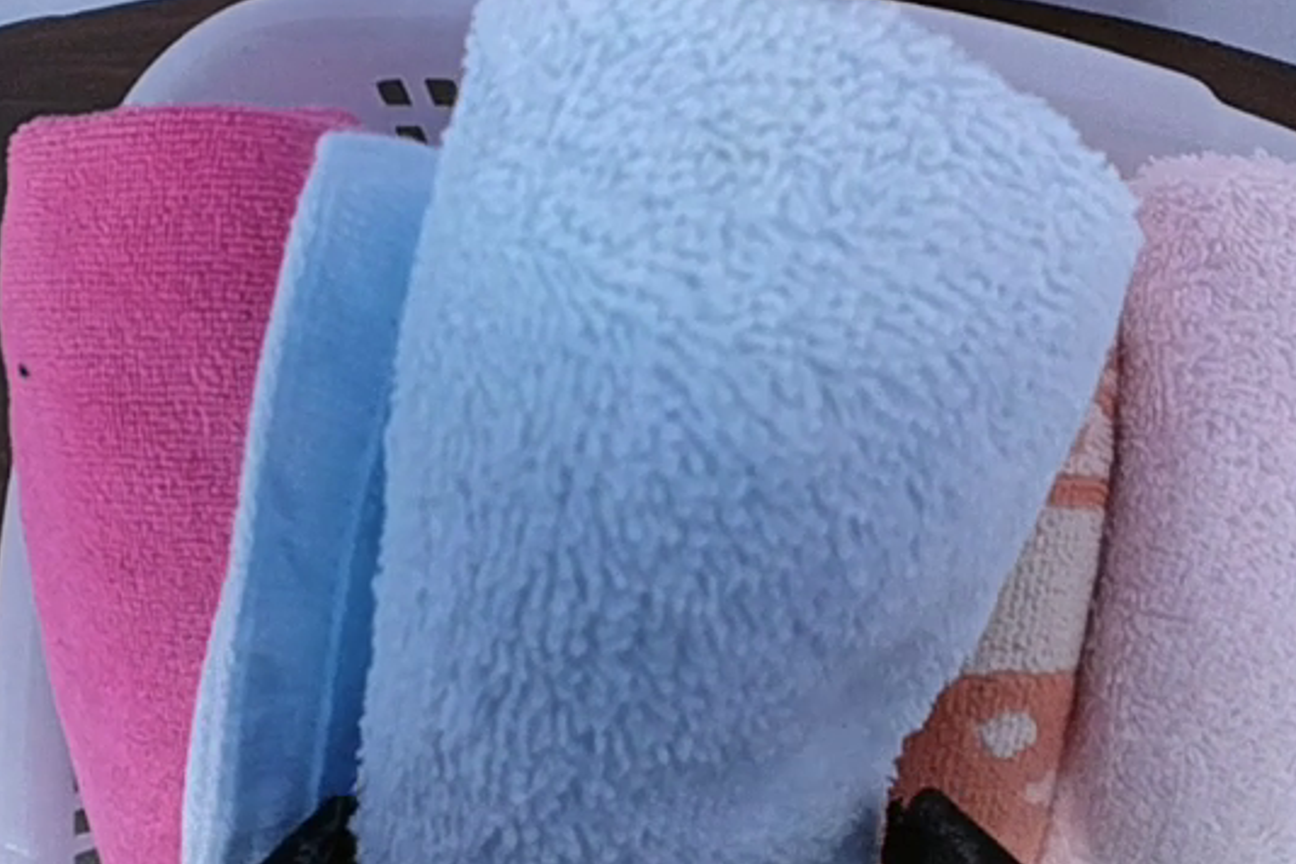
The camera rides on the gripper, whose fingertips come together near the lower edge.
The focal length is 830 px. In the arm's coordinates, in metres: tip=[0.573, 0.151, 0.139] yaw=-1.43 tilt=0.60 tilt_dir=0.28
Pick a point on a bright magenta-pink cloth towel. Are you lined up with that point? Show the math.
Bright magenta-pink cloth towel: at (149, 214)
Where the gripper would land if lowered straight down: (634, 843)
Error right in the image ≈ -0.057 m
Error up in the image ≈ 0.077 m
Image right, in the arm's axes = (cos(yaw), sin(yaw)) = (cos(-1.43), sin(-1.43)) = (0.140, -0.990)
Image up, in the arm's axes = (-sin(yaw), cos(yaw)) = (0.990, 0.140)
Move = error right × image right + error up × image up = -0.057 × (0.140, -0.990) + 0.077 × (0.990, 0.140) = (0.068, 0.067) m
Target = tip + move = (0.573, 0.151) + (0.068, 0.067) = (0.641, 0.218) m
Distance to move = √(0.068² + 0.067²) = 0.095 m
Lined up (within 0.02 m)? 0.095 ≥ 0.02, so no
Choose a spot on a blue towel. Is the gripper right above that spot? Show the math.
Blue towel: at (282, 685)
Where the gripper would land if lowered straight down: (634, 843)
Error right in the image ≈ -0.036 m
Error up in the image ≈ 0.022 m
Image right, in the arm's axes = (cos(yaw), sin(yaw)) = (cos(-1.43), sin(-1.43)) = (0.140, -0.990)
Image up, in the arm's axes = (-sin(yaw), cos(yaw)) = (0.990, 0.140)
Move = error right × image right + error up × image up = -0.036 × (0.140, -0.990) + 0.022 × (0.990, 0.140) = (0.017, 0.039) m
Target = tip + move = (0.573, 0.151) + (0.017, 0.039) = (0.590, 0.190) m
Distance to move = √(0.017² + 0.039²) = 0.043 m
Lined up (within 0.02 m)? 0.043 ≥ 0.02, so no
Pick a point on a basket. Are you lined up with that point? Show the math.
Basket: at (374, 49)
Where the gripper would land if lowered straight down: (634, 843)
Error right in the image ≈ -0.046 m
Error up in the image ≈ 0.125 m
Image right, in the arm's axes = (cos(yaw), sin(yaw)) = (cos(-1.43), sin(-1.43)) = (0.140, -0.990)
Image up, in the arm's axes = (-sin(yaw), cos(yaw)) = (0.990, 0.140)
Move = error right × image right + error up × image up = -0.046 × (0.140, -0.990) + 0.125 × (0.990, 0.140) = (0.117, 0.063) m
Target = tip + move = (0.573, 0.151) + (0.117, 0.063) = (0.690, 0.214) m
Distance to move = √(0.117² + 0.063²) = 0.133 m
Lined up (within 0.02 m)? 0.133 ≥ 0.02, so no
